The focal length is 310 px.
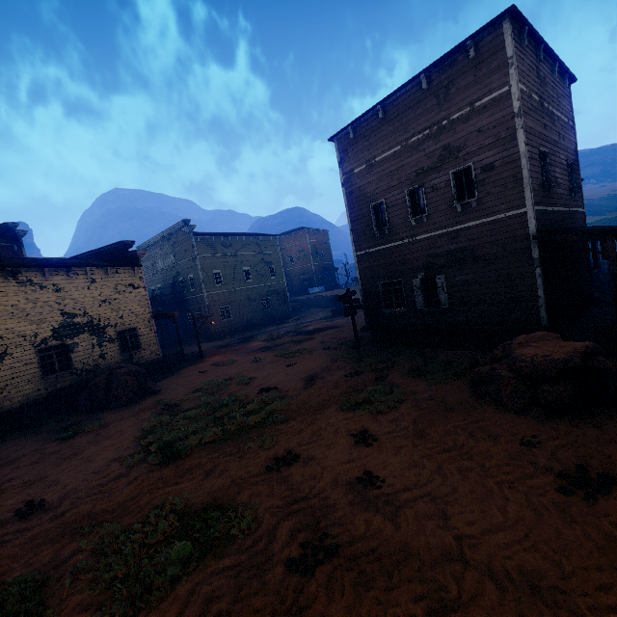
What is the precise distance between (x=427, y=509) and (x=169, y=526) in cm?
446

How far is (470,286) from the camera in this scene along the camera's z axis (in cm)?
1222

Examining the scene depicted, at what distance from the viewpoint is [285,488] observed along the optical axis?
6.02 metres

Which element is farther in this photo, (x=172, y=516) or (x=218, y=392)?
(x=218, y=392)

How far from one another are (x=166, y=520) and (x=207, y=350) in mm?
21611

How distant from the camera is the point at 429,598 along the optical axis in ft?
11.6

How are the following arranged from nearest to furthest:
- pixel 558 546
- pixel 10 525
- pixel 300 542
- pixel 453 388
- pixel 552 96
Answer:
1. pixel 558 546
2. pixel 300 542
3. pixel 10 525
4. pixel 453 388
5. pixel 552 96

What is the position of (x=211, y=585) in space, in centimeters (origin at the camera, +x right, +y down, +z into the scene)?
(-134, 383, 426)

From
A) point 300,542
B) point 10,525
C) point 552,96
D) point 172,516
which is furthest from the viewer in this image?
point 552,96

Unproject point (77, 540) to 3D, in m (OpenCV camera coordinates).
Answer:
(-4.27, 4.29, 5.71)

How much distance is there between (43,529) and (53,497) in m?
1.37

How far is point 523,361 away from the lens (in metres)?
7.35

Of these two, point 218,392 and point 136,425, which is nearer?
point 136,425

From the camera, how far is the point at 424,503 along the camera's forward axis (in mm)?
4953

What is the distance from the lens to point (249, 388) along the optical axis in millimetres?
13453

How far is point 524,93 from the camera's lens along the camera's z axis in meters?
10.4

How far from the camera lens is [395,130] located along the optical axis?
1341 centimetres

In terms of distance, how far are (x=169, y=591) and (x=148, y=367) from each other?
691 inches

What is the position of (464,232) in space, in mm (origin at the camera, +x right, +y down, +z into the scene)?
(6072, -2951, 12031)

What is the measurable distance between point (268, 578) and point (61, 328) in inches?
648

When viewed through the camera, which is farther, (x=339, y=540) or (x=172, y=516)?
(x=172, y=516)

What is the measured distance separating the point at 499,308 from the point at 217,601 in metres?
11.9

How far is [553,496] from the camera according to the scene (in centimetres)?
463
